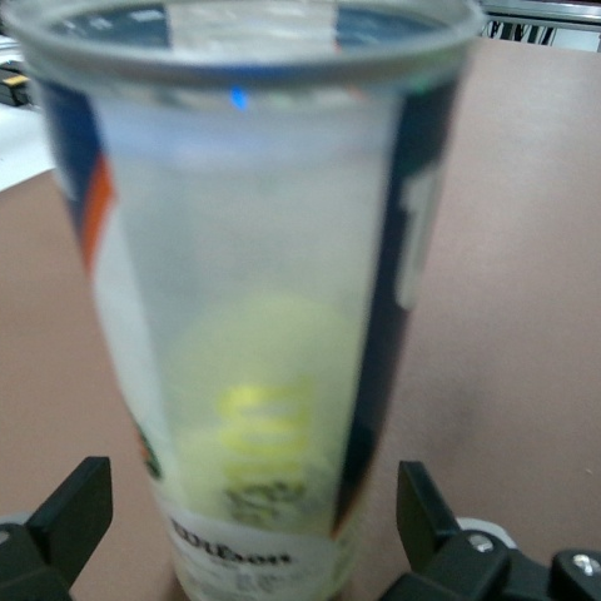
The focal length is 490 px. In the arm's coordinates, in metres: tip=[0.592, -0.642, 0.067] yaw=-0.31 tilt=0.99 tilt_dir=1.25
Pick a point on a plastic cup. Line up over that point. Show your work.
Plastic cup: pixel (249, 144)
Where the gripper would land: (259, 575)
Gap right in the picture ~ 0.004 m
Gap up in the picture ~ -0.016 m (measured parallel to the ground, though from here the point appears above the landing spot)
Picture right, in the arm's axes = (cos(yaw), sin(yaw)) = (cos(-0.31), sin(-0.31)) = (0.952, -0.305)
Picture up, in the arm's axes = (-sin(yaw), cos(yaw)) = (0.305, 0.952)
Move = gap right * picture right + gap up * picture up = 0.004 * (0.952, -0.305) + (-0.016) * (0.305, 0.952) = (-0.001, -0.016) m
New position = tip + move = (0.592, -0.642) + (-0.001, -0.016) = (0.591, -0.658) m
Length of the move = sqrt((-0.001)**2 + (-0.016)**2) = 0.016 m
Lined up already (within 0.02 m)? 0.016 < 0.02, so yes
